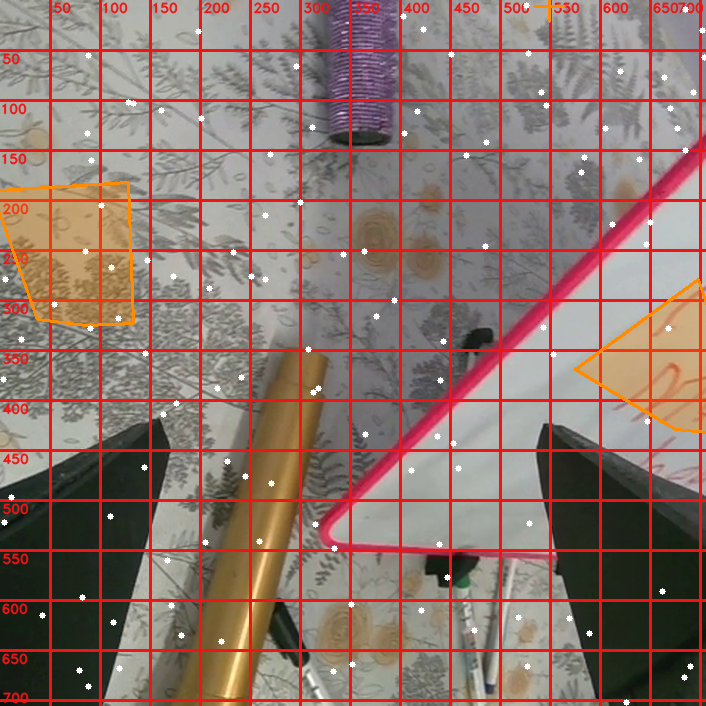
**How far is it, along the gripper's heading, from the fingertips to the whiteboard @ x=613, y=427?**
0.108 m

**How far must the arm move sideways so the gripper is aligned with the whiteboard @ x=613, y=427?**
right by 0.140 m

